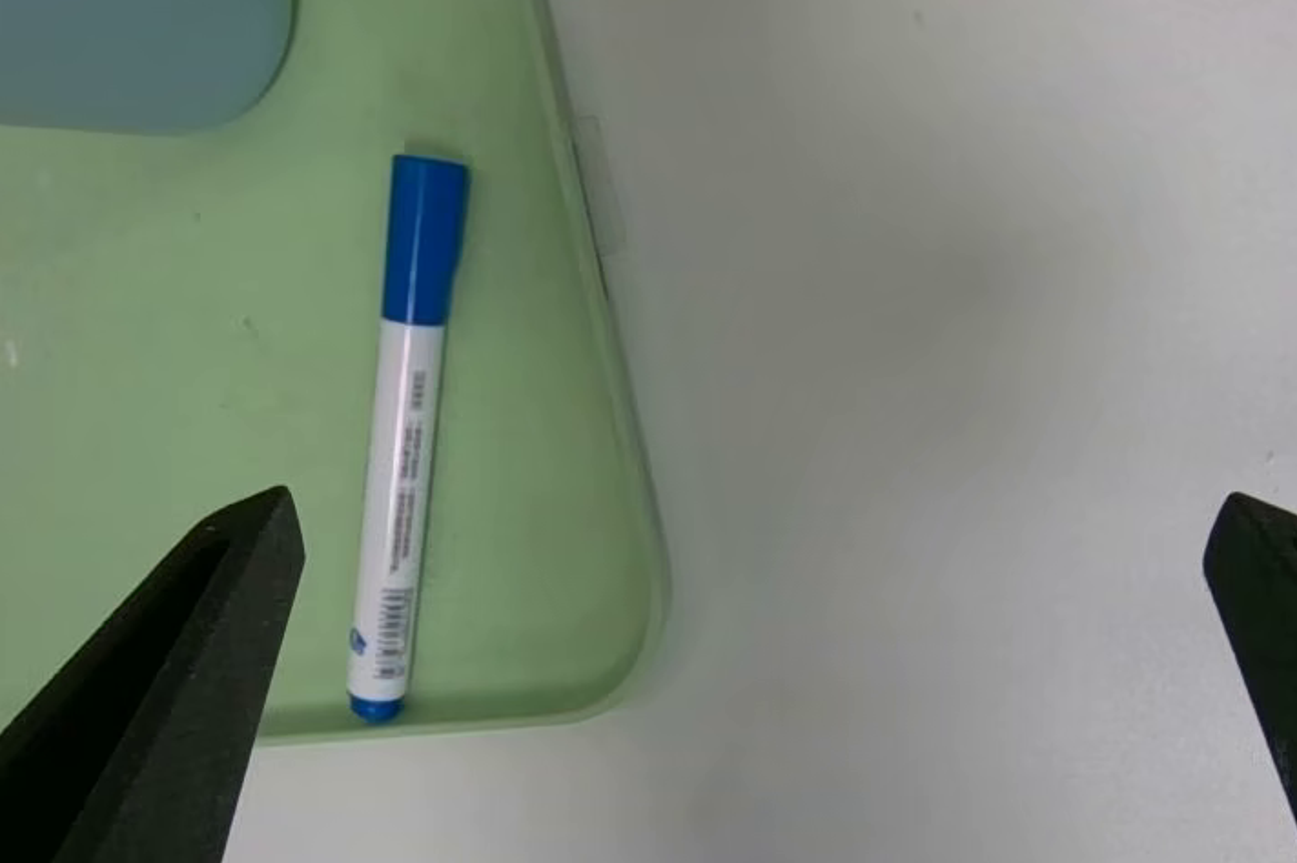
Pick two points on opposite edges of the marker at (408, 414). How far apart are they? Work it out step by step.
True span ≈ 14.4 cm
Opposite edges: (381, 722), (432, 158)
Span in pixels = √((432 − 381)² + (722 − 158)²) = 566 px
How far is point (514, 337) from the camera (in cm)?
28.8
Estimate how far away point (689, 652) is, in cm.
29.3
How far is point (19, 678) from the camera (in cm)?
39.0
